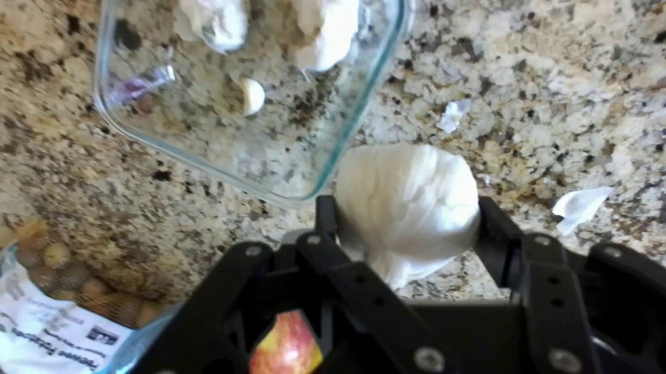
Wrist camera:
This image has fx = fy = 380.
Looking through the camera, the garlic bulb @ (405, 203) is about 133 millimetres away.
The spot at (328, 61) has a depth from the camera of 243 millimetres.
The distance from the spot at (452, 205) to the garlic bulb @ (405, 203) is 17 millimetres.
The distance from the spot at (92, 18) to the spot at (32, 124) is 122 millimetres.
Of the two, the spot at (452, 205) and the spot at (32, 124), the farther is the spot at (32, 124).
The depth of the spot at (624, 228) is 309 millimetres.
